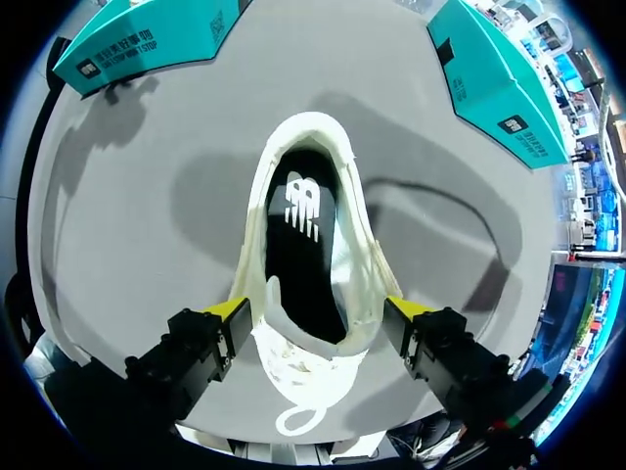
Need the farther of the dark insole at (304, 246) and pixel (227, 189) from the camera.
pixel (227, 189)
Need the farther of pixel (346, 101) and pixel (401, 321) from the camera.
pixel (346, 101)
Need the farther of pixel (379, 85) and pixel (187, 259) from the camera.
pixel (379, 85)
From the dark insole at (304, 246), how far is pixel (379, 85)?
248 mm
Find the depth of pixel (464, 260).
258 mm
Find the distance between pixel (372, 135) and the camera.
235 mm
